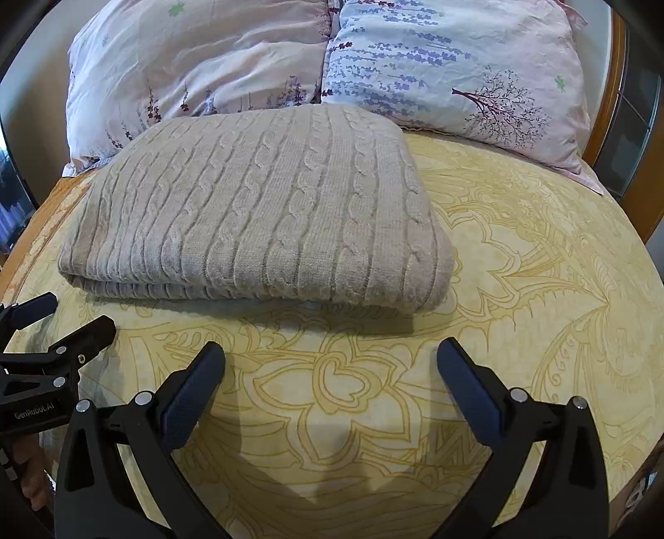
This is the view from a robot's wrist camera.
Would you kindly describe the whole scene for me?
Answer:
A folded beige cable-knit item lies on a bed with a yellow, floral-patterned cover, and two pale pillows with plant-like prints rest behind it. Dark gripper jaws reach in from the bottom of the view, with more black mechanical parts and part of a hand at the left edge.
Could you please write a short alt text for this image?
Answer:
Black gripper jaws in front of a folded beige cable-knit item on a bed with patterned pillows.
What's the 3D distance the yellow bedspread at pixel x=519, y=257 to point x=263, y=111?
Answer:
approx 8.8 in
Point x=337, y=481: more than 5 in from the lens or not? Return a boolean.
Answer:
False
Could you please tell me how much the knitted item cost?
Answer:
I'm sorry, but the photo doesn't show what it cost, so I can't tell.
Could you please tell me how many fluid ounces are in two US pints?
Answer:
Two US pints are equal to 32 US fluid ounces.
I'm trying to figure out how much farther back point x=523, y=232 is than point x=475, y=329. Any idea?
Answer:
Point x=523, y=232 sits 1.8 in further back.
Tell me the distance from the viewpoint to the yellow bedspread at pixel x=519, y=257.
Answer:
I'd say 5.6 in.
